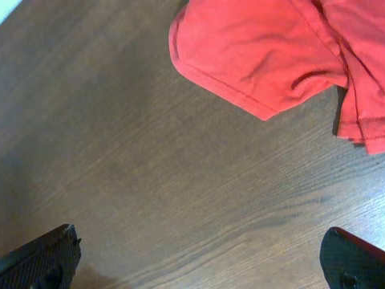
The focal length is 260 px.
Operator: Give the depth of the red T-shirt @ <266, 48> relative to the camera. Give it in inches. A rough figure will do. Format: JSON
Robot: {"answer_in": 11}
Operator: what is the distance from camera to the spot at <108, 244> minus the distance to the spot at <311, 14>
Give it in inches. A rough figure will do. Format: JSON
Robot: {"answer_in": 4}
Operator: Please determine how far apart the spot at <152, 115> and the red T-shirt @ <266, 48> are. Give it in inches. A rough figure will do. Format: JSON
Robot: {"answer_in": 6}
